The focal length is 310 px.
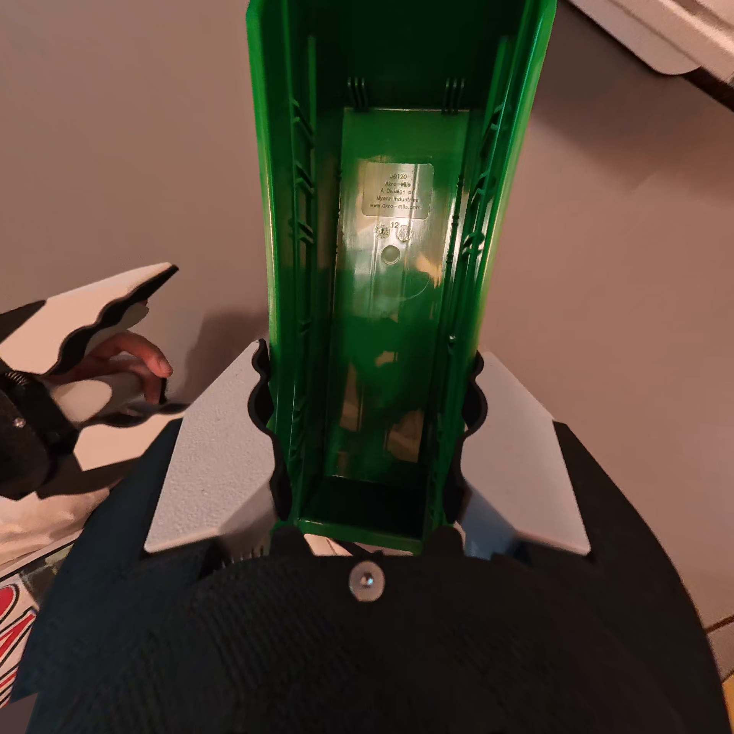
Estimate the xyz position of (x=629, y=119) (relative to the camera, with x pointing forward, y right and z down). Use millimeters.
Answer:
(238, 203, -191)

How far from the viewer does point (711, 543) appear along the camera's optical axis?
354 mm

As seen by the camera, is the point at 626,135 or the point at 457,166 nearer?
the point at 457,166

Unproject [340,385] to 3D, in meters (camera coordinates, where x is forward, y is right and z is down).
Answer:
(0.220, -0.019, 0.013)

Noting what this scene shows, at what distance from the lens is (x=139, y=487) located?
0.068m

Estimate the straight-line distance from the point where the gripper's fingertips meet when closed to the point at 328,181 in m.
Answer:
0.097

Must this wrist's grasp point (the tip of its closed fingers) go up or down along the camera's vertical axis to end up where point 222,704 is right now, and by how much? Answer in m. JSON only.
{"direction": "down", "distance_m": 0.056}

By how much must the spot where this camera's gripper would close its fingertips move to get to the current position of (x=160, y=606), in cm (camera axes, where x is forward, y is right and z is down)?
(-10.3, -3.3, 5.3)

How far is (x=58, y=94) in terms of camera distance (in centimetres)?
30.3

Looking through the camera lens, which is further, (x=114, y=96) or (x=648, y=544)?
(x=114, y=96)

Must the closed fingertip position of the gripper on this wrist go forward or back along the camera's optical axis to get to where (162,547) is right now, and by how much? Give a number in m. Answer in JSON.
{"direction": "back", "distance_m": 0.095}

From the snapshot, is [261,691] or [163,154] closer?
[261,691]

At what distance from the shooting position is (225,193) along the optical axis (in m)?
0.309

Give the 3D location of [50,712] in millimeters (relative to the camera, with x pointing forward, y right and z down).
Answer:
(40, -41, 45)

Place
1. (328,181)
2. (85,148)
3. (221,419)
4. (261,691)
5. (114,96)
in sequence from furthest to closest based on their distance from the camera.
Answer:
1. (85,148)
2. (114,96)
3. (328,181)
4. (221,419)
5. (261,691)

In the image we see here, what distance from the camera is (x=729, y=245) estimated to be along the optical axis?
25.4 centimetres

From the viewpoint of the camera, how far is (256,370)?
0.350 feet

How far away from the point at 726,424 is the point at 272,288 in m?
0.442

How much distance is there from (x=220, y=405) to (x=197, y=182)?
1.055ft

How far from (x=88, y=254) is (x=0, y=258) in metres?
0.131

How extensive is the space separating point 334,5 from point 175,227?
0.276 metres

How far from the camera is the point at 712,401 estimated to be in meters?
0.299

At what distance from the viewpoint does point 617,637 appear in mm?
47

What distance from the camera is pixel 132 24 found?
0.272 meters

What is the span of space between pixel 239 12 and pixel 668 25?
30.3 cm

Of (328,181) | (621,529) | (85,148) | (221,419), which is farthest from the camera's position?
(85,148)

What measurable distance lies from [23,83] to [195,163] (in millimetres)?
188
